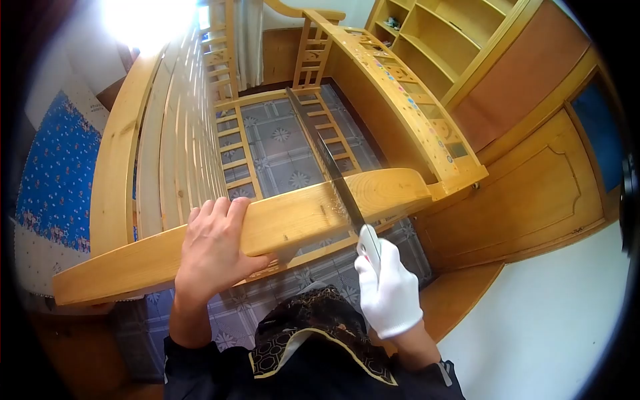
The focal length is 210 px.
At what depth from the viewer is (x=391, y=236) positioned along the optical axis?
197.8 centimetres

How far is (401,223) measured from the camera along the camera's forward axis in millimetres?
2039

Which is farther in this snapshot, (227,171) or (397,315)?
(227,171)

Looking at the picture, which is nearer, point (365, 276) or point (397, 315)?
point (397, 315)

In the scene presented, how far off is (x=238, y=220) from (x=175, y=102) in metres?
0.757

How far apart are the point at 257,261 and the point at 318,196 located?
0.122m

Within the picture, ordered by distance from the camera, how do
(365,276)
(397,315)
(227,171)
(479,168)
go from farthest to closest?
(227,171) → (479,168) → (365,276) → (397,315)

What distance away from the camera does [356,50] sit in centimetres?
102.3

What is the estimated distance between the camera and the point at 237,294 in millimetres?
1513

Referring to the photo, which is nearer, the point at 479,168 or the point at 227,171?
the point at 479,168

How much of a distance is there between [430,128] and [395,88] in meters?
0.300

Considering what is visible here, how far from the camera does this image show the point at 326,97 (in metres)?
2.443

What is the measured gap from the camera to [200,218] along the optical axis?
0.744 ft

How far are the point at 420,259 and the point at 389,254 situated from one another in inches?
78.72

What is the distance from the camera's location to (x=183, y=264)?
7.64 inches

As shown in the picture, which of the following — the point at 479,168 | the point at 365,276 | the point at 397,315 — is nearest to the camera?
the point at 397,315

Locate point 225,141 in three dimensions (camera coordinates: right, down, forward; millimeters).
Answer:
(-1074, -700, 1981)

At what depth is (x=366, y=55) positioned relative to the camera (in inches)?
40.54

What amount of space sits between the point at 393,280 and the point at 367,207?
0.390 feet

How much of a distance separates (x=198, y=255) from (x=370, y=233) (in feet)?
0.673

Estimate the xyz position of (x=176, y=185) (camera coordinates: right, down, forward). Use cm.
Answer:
(-46.7, -6.6, 53.1)

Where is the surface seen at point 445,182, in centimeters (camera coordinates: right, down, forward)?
(52.4, -10.1, 77.1)

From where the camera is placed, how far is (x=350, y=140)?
227.7 centimetres
